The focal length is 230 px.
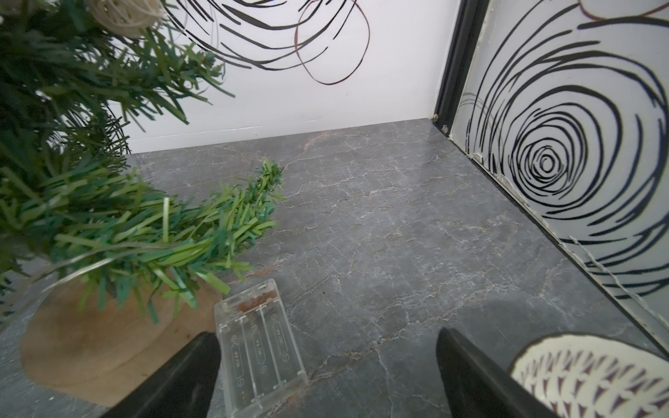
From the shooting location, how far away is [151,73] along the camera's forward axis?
10.7 cm

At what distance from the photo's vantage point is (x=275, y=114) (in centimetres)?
44.4

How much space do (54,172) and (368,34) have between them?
422 mm

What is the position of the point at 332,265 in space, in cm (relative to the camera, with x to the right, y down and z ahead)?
(0.4, 5.3, 22.9)

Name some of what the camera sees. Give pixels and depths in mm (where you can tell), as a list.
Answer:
- white perforated bowl [593,376]: 122 mm
- clear battery box [259,343]

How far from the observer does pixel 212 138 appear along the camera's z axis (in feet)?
1.504

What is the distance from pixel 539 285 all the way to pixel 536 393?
0.343 feet

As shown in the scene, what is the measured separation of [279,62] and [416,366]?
0.432 m

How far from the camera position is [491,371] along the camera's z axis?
6.9 cm

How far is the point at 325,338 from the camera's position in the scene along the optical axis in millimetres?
182

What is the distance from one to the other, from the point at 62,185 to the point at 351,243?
0.674 feet

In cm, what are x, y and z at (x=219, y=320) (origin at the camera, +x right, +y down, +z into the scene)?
(-9.2, 8.9, 19.8)

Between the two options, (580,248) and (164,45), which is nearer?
(164,45)

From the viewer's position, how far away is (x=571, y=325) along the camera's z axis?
177mm

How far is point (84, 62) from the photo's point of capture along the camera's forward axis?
0.093 metres

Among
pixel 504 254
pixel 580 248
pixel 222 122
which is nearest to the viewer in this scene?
pixel 504 254

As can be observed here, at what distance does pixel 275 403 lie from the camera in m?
0.156

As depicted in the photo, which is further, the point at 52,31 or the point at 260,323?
the point at 260,323
